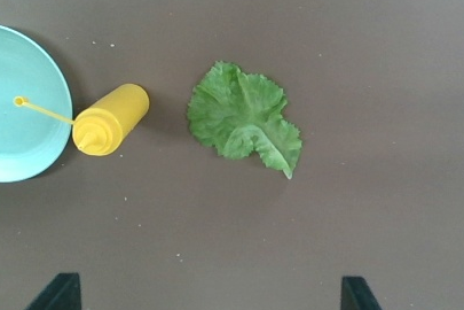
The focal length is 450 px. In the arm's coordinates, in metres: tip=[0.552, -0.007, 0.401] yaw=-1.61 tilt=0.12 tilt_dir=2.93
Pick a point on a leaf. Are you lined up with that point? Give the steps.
Leaf: at (235, 106)
Going straight down, the gripper lands at: (238, 99)
Offset right in the image ≈ -0.005 m
Offset up in the image ≈ -0.008 m
Image right, in the arm's axes = (cos(yaw), sin(yaw)) = (cos(-1.61), sin(-1.61)) = (-0.039, -0.999)
Image up, in the arm's axes = (-sin(yaw), cos(yaw)) = (0.999, -0.039)
Move = offset right * image right + offset up * image up = -0.005 * (-0.039, -0.999) + (-0.008) * (0.999, -0.039) = (-0.008, 0.005) m
Goal = tip + move = (0.552, -0.007) + (-0.008, 0.005) = (0.544, -0.002) m
Length of the move = sqrt((-0.008)^2 + 0.005^2) = 0.009 m
Lined up (within 0.02 m)? 0.009 < 0.02, so yes
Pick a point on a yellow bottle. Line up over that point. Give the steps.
Yellow bottle: at (102, 125)
Going straight down, the gripper lands at: (238, 99)
Offset right in the image ≈ -0.123 m
Offset up in the image ≈ 0.002 m
Image right, in the arm's axes = (cos(yaw), sin(yaw)) = (cos(-1.61), sin(-1.61)) = (-0.039, -0.999)
Image up, in the arm's axes = (-sin(yaw), cos(yaw)) = (0.999, -0.039)
Move = offset right * image right + offset up * image up = -0.123 * (-0.039, -0.999) + 0.002 * (0.999, -0.039) = (0.007, 0.123) m
Goal = tip + move = (0.552, -0.007) + (0.007, 0.123) = (0.559, 0.116) m
Length of the move = sqrt(0.007^2 + 0.123^2) = 0.123 m
Lined up before the move (within 0.02 m)? 0.123 >= 0.02, so no
